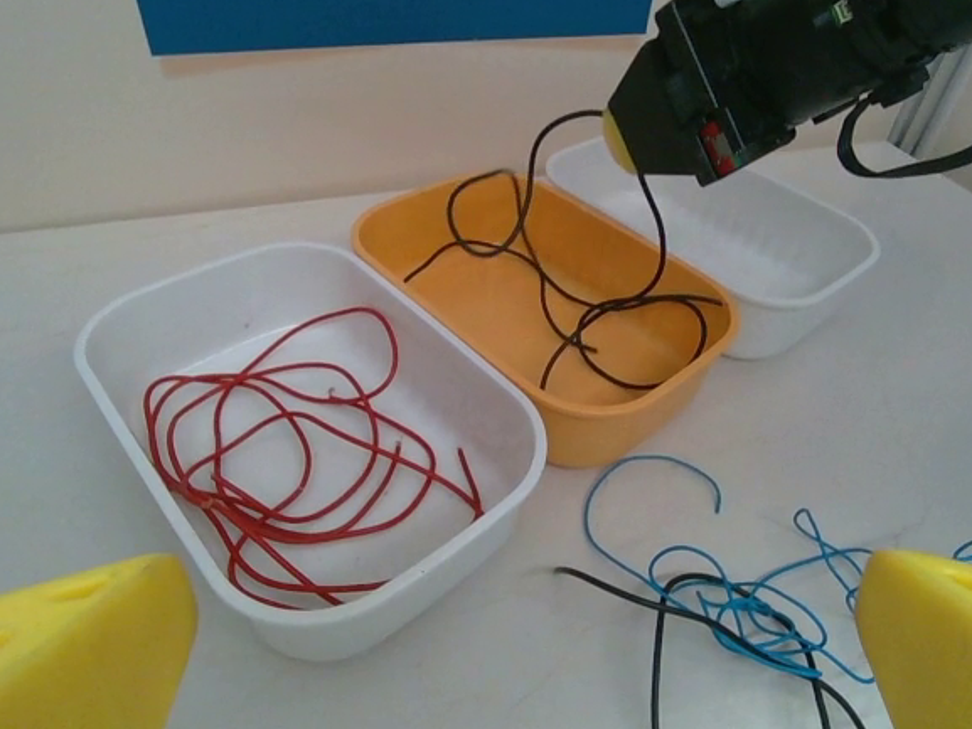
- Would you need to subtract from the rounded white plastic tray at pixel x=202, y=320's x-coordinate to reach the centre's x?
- no
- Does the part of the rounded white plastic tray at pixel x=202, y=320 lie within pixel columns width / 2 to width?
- no
